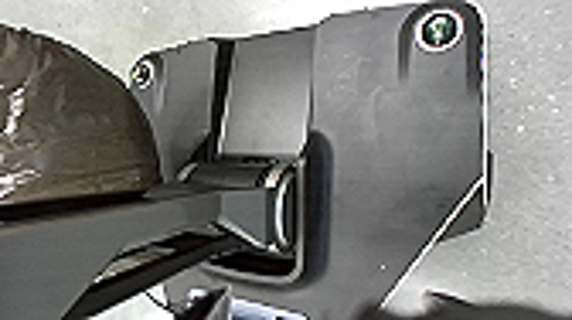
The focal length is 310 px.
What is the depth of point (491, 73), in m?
0.601
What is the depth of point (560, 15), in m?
0.557
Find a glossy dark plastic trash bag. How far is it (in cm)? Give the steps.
Location: (80, 151)
Edge pixels: (80, 56), (80, 195)
Span in the image = 195 - 56 = 139 px
Physical span: about 14.5 cm
Distance = focal length * physical span / span in the image = 310 * 14.5 / 139 = 32.3 cm
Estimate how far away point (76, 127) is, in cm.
32.2
